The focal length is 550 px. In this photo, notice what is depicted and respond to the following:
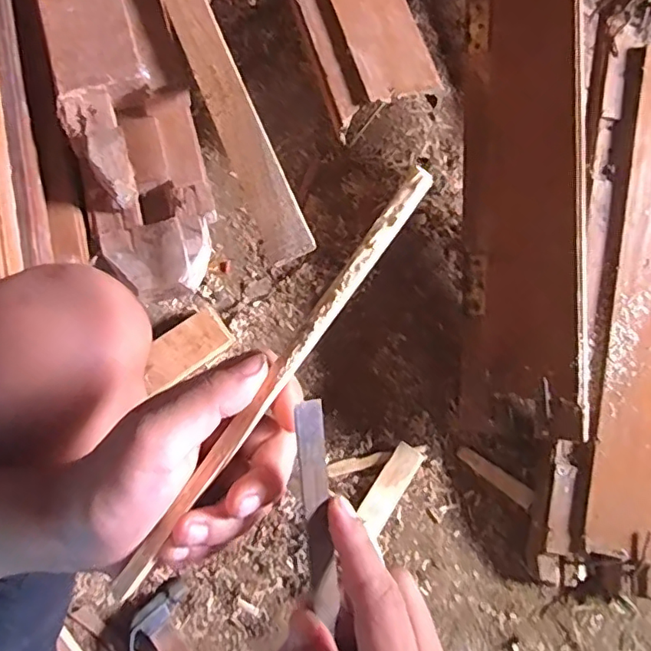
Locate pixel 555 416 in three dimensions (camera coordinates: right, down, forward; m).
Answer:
(0.256, 0.100, 0.643)

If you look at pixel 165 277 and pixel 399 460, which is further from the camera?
pixel 399 460

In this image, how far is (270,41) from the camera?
92.3cm

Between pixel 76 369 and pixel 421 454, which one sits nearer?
pixel 76 369

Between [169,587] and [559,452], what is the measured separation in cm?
49.4

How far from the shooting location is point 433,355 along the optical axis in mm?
799

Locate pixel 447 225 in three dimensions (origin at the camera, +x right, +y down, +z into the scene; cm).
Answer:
(18.2, -15.3, 83.7)

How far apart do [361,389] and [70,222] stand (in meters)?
0.435

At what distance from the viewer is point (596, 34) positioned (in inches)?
26.79

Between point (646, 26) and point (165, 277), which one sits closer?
point (165, 277)

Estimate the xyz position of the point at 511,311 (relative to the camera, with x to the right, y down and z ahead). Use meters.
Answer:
(0.223, -0.018, 0.682)

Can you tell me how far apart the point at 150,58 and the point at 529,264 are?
49.4cm

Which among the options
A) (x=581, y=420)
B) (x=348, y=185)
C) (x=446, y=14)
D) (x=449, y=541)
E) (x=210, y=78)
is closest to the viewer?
(x=210, y=78)

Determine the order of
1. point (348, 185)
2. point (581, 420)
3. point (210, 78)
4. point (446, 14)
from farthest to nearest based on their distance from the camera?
point (446, 14) → point (348, 185) → point (581, 420) → point (210, 78)

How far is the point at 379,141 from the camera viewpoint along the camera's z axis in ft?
2.871

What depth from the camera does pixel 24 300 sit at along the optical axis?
28.6 cm

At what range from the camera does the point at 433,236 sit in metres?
0.841

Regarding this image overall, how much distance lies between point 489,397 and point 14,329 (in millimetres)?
544

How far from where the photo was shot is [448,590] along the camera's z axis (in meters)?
0.700

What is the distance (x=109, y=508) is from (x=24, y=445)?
8.6 cm

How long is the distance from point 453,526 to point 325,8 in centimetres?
67.9

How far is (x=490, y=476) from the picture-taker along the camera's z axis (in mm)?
739

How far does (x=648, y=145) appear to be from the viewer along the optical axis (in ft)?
2.210
